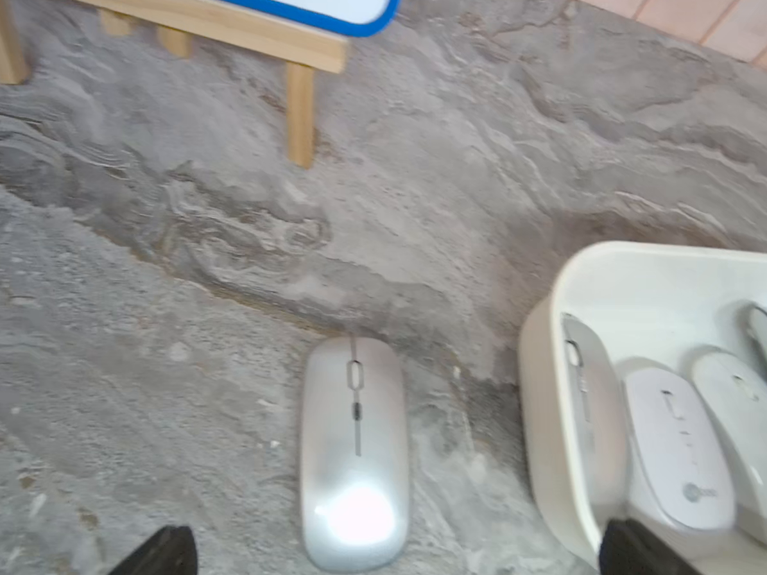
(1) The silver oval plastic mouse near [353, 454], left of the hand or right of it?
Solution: left
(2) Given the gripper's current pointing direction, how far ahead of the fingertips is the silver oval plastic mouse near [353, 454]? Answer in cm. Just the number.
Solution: 9.2
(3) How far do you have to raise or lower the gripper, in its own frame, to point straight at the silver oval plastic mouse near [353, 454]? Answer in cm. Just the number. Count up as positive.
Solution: -7.2
